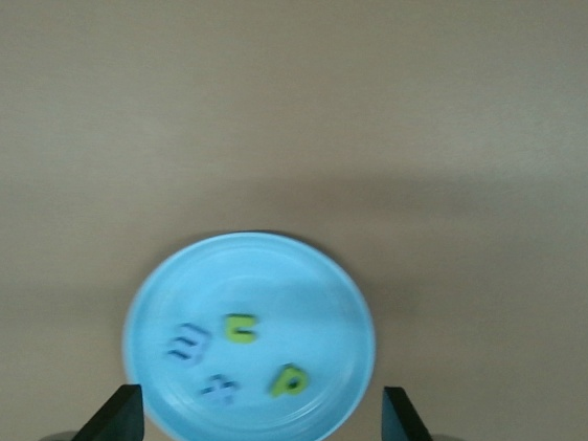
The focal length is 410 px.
Is the blue plate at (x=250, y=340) beyond where the jaws end up after a 9 centimeters advance along their pointing direction? yes
Is the target, the blue plate, left or right of where the fingers are? Tell me briefly. The blue plate? left.
